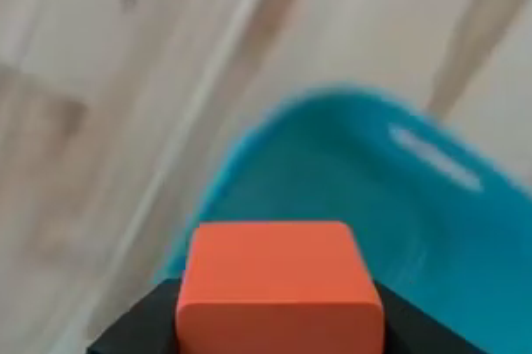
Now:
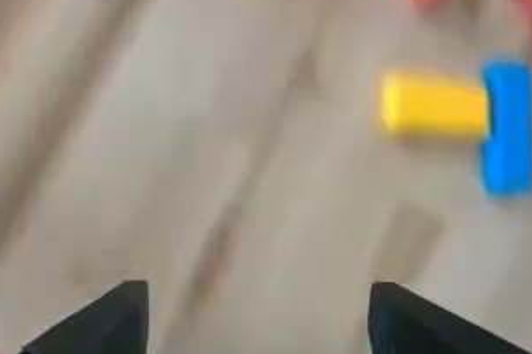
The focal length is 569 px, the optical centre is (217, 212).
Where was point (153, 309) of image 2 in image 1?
[212, 44]
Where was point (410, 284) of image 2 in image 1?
[499, 41]
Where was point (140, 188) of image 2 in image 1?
out of view
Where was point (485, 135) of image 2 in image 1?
out of view
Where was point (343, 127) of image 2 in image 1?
out of view
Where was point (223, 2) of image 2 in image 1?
out of view
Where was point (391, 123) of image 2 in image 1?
out of view
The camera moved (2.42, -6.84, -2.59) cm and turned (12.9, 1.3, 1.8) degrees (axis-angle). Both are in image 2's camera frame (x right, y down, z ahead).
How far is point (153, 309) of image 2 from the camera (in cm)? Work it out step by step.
Match in image 1: (212, 44)
Lens distortion: small
Without the rotation = (212, 44) rotated by (-12.9, -1.3, -1.8) degrees = (196, 177)
Parallax in y = 177 - 309 = -132 px
Pixels from centre = 177 - 212 = -35 px
Depth = (focal length · move down - pixels from centre · move ahead) / parallax = (569 · (-6.84) - (-35) · (-2.59)) / (-132) = (-3891.96 - 90.65) / (-132) = -3982.61 / (-132) = 30.2 cm
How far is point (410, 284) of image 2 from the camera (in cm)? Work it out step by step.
Match in image 1: (499, 41)
Lens distortion: small
Without the rotation = (499, 41) rotated by (-12.9, -1.3, -1.8) degrees = (469, 167)
Parallax in y = 167 - 284 = -117 px
Pixels from centre = 167 - 212 = -45 px
Depth = (focal length · move down - pixels from centre · move ahead) / parallax = (569 · (-6.84) - (-45) · (-2.59)) / (-117) = (-3891.96 - 116.55) / (-117) = -4008.51 / (-117) = 34.3 cm
